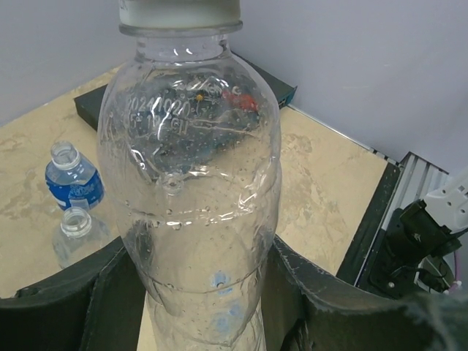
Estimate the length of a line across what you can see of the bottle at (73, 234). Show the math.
Physical size ≈ 5.7 cm
Edges: (53, 245), (100, 220)
Size in pixels = sqrt((100 - 53)^2 + (245 - 220)^2) = 53 px
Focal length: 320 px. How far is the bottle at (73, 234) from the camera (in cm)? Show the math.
Depth = focal length * physical size / size in pixels = 320 * 5.7 / 53 = 34.4 cm
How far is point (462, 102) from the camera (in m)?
0.646
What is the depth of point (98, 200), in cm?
44.8
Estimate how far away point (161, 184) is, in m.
0.086
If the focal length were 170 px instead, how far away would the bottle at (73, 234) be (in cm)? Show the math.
Depth = focal length * physical size / size in pixels = 170 * 5.7 / 53 = 18.3 cm
